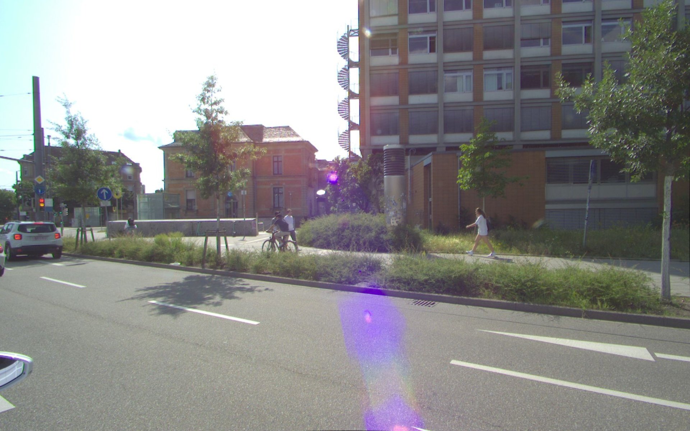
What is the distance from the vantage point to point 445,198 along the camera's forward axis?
21239 millimetres

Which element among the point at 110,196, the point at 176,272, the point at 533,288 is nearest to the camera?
the point at 533,288

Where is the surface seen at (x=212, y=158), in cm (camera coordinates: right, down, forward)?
(-437, -200, 1158)

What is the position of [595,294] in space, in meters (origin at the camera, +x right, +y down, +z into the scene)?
(4.30, 1.20, 6.08)

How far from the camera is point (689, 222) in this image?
699 inches

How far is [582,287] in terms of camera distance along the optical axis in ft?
20.3

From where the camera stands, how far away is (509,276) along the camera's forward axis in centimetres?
695

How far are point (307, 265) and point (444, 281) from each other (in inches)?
143

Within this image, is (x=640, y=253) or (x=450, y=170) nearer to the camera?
(x=640, y=253)

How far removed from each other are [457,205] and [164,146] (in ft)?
139

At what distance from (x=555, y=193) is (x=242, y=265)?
18.5 meters

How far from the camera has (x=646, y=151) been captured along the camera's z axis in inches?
235

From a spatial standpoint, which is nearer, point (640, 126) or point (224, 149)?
point (640, 126)

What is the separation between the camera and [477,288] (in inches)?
299

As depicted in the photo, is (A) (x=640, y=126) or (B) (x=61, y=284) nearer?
(A) (x=640, y=126)

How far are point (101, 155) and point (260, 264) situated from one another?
1403 centimetres

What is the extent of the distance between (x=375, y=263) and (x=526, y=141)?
2848 centimetres

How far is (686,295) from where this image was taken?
6.76 meters

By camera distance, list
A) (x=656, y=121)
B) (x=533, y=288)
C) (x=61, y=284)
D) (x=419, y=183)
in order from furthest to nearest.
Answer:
(x=419, y=183) → (x=61, y=284) → (x=533, y=288) → (x=656, y=121)

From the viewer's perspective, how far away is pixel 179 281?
9.28 metres

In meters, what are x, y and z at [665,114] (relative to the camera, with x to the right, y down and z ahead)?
(5.09, -1.64, 5.61)

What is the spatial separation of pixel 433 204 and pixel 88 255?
18.0 metres

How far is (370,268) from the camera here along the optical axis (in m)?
9.35
